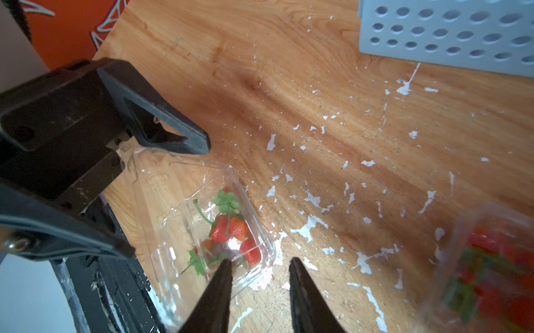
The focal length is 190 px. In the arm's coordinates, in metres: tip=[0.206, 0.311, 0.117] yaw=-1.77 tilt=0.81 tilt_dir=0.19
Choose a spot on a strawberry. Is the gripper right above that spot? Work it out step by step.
Strawberry: at (249, 250)
Where the gripper would land: (300, 245)
Error right in the image: about -0.056 m
Error up in the image: about -0.007 m
Image right, in the arm's axes = (cos(yaw), sin(yaw)) = (cos(-1.77), sin(-1.77)) = (-0.198, -0.980)
Image up, in the arm's axes = (-sin(yaw), cos(yaw)) = (0.980, -0.198)
Move = error right * image right + error up * image up = -0.056 * (-0.198, -0.980) + (-0.007) * (0.980, -0.198) = (0.004, 0.056) m
New position = tip + move = (0.206, 0.311) + (0.004, 0.056) = (0.210, 0.367) m
Length of the move = sqrt(0.004^2 + 0.056^2) = 0.056 m
Lined up (within 0.02 m)? 0.056 >= 0.02, so no
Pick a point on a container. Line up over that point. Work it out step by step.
Container: at (188, 192)
Where the gripper would land: (300, 245)
Error right in the image: about -0.146 m
Error up in the image: about 0.054 m
Image right, in the arm's axes = (cos(yaw), sin(yaw)) = (cos(-1.77), sin(-1.77)) = (-0.198, -0.980)
Image up, in the arm's axes = (-sin(yaw), cos(yaw)) = (0.980, -0.198)
Move = error right * image right + error up * image up = -0.146 * (-0.198, -0.980) + 0.054 * (0.980, -0.198) = (0.082, 0.132) m
New position = tip + move = (0.206, 0.311) + (0.082, 0.132) = (0.288, 0.443) m
Length of the move = sqrt(0.082^2 + 0.132^2) = 0.155 m
Already lined up (within 0.02 m)? 0.155 >= 0.02, so no
